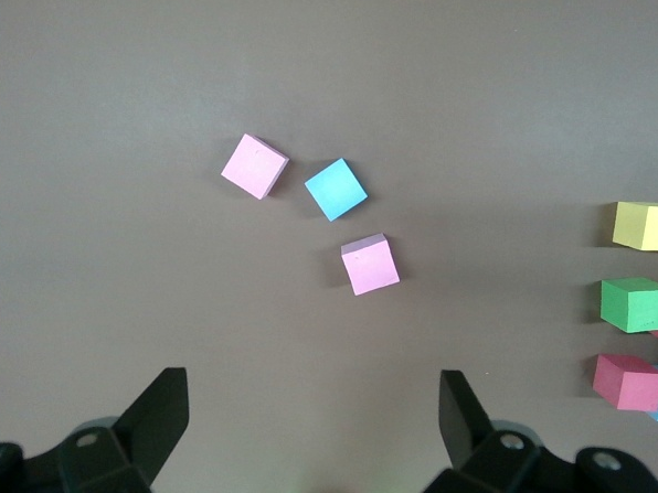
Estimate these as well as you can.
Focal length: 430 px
Sideways distance, fingertips to the pink block at (x=254, y=167)? A rough figure will do. Tell me briefly.
=> Looks like 100 mm left.
how far forward must the claw go to be level with the pink block at (x=254, y=167)
A rough figure will do. Tell me briefly.
=> It's 396 mm.
In the camera's picture, would you move the gripper up or down to point at the pink block at (x=254, y=167)? Tell me briefly.
=> It has to go up to point at the pink block at (x=254, y=167).
